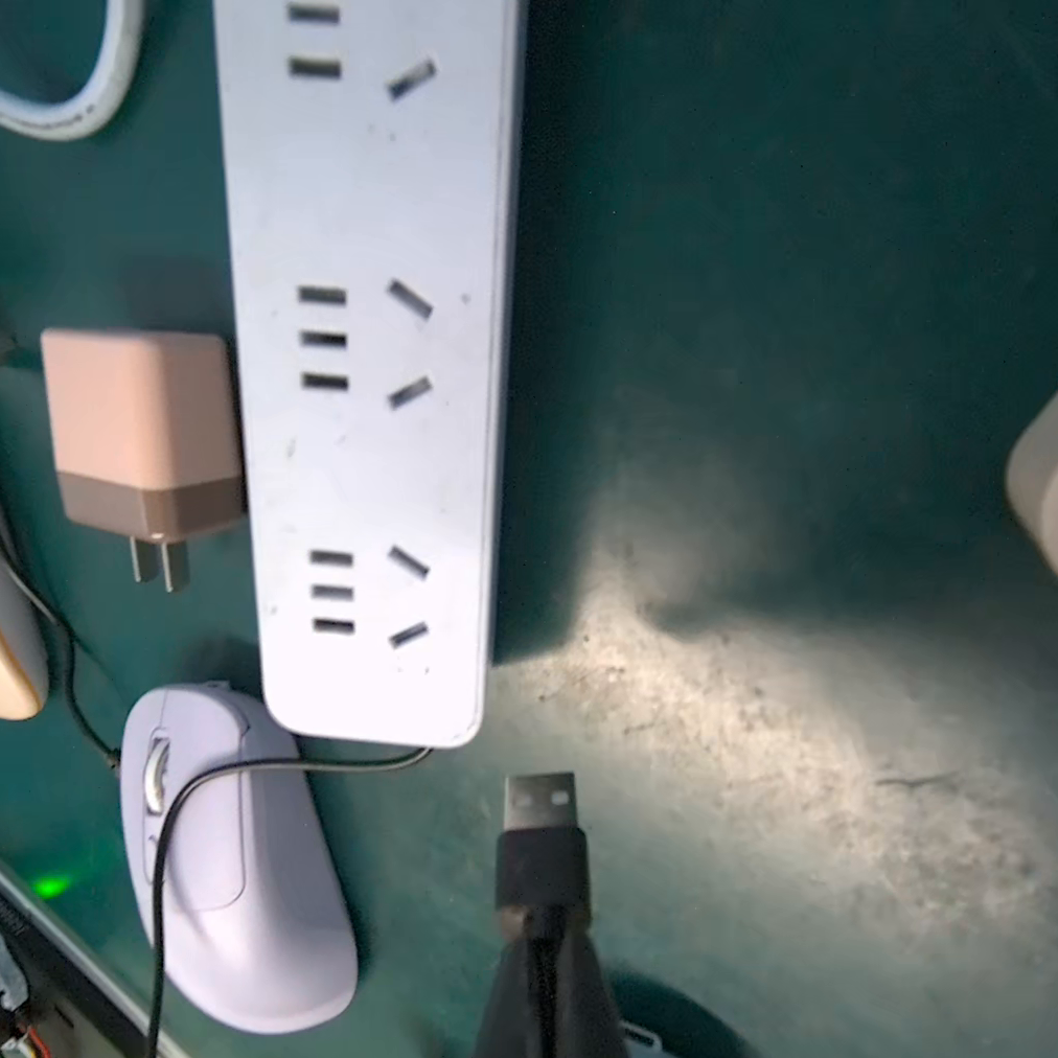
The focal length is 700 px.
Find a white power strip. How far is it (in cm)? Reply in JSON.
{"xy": [372, 381], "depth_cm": 11.5}
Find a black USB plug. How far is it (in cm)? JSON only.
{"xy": [541, 826], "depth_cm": 10.1}
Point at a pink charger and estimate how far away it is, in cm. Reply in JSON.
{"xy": [142, 436], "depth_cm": 15.7}
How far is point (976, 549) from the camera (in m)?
0.113
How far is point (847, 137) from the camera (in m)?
0.106
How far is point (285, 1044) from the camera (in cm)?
25.3
